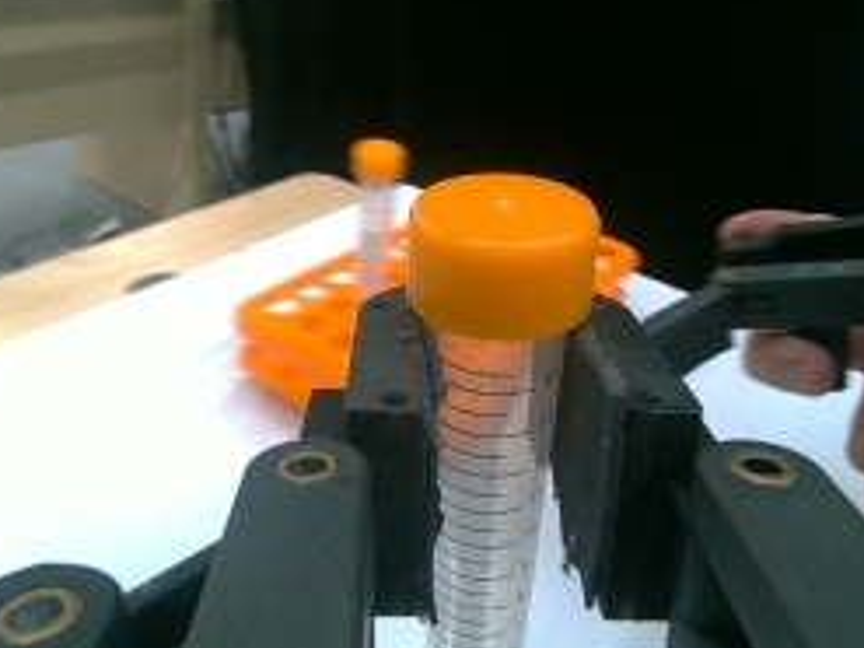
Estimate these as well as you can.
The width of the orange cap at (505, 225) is 0.022 metres.
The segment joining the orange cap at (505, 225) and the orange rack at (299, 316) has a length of 0.292 metres.
